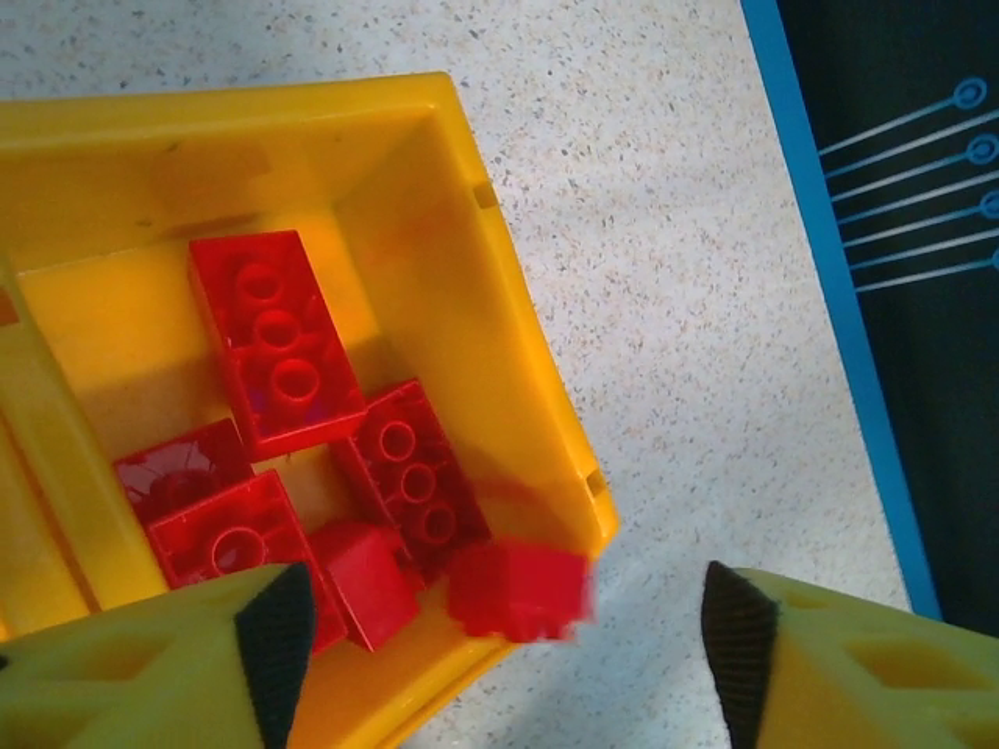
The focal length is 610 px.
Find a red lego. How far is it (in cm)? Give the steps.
Pixel: (297, 398)
Edge pixels: (244, 236), (311, 446)
Size in the image = √((311 − 244)² + (446 − 236)²) = 220 px
True size ≈ 6.5 cm
Distance = focal length × true size / size in the image = 610 × 6.5 / 220 = 18.0 cm
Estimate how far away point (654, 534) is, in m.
0.30
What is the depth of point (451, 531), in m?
0.21
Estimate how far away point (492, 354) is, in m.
0.18
